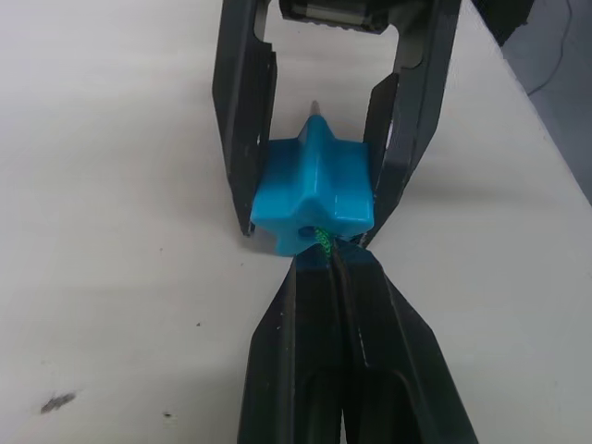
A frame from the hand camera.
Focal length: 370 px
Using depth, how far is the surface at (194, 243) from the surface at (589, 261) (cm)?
13.1cm
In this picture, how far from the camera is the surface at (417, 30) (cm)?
9.8cm
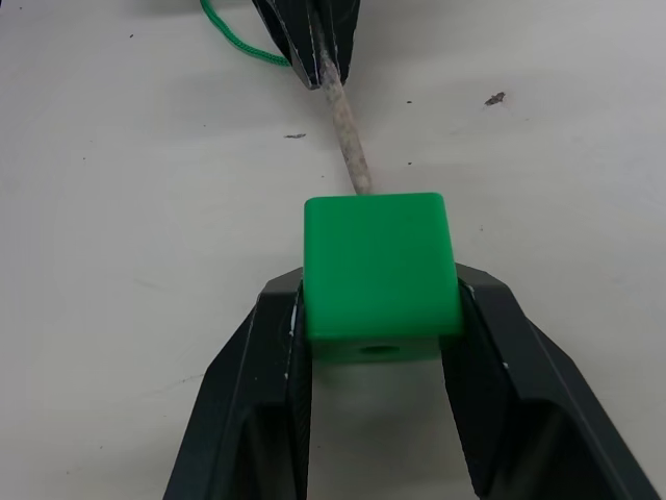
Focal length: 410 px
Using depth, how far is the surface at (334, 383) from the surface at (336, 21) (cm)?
9.0cm
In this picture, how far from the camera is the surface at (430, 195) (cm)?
8.0cm
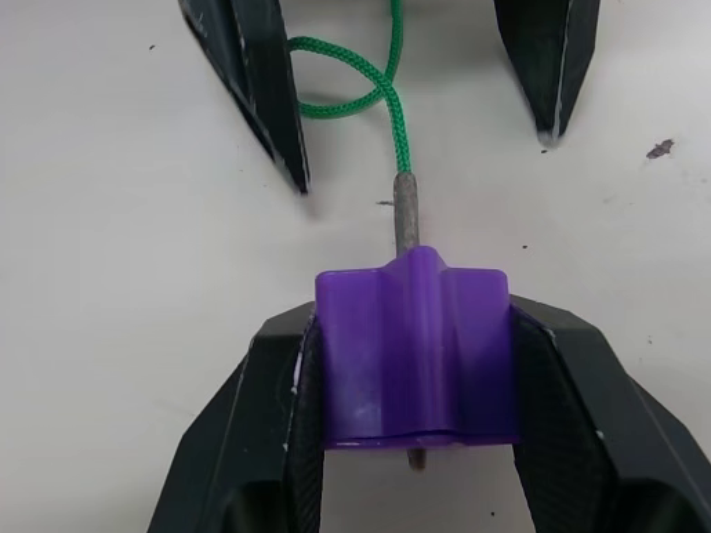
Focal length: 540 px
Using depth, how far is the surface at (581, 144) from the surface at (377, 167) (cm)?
4.7cm
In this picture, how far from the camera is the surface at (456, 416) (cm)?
7.8cm
